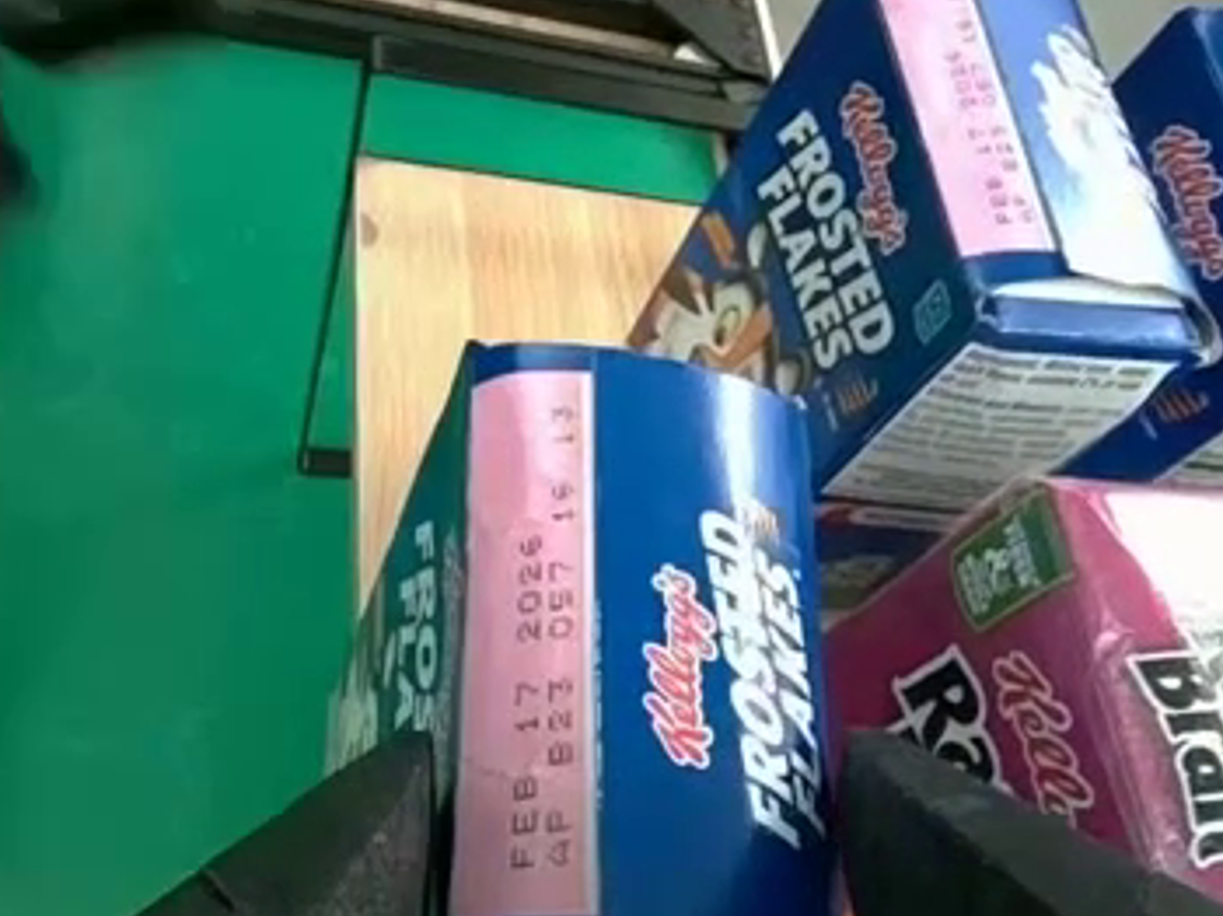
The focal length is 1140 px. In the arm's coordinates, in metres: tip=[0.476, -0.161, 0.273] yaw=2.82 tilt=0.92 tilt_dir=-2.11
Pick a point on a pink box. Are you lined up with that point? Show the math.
Pink box: pixel (1123, 732)
Spot straight below the gripper: (666, 792)
Offset right in the image ≈ 0.052 m
Offset up in the image ≈ 0.012 m
Image right, in the arm's axes = (cos(yaw), sin(yaw)) = (cos(2.82), sin(2.82)) = (-0.949, 0.316)
Image up, in the arm's axes = (-sin(yaw), cos(yaw)) = (-0.316, -0.949)
Move = offset right × image right + offset up × image up = 0.052 × (-0.949, 0.316) + 0.012 × (-0.316, -0.949) = (-0.053, 0.005) m
Goal = tip + move = (0.476, -0.161) + (-0.053, 0.005) = (0.423, -0.156) m
Distance to move = √((-0.053)² + 0.005²) = 0.053 m
Lined up (within 0.02 m)? 0.053 ≥ 0.02, so no
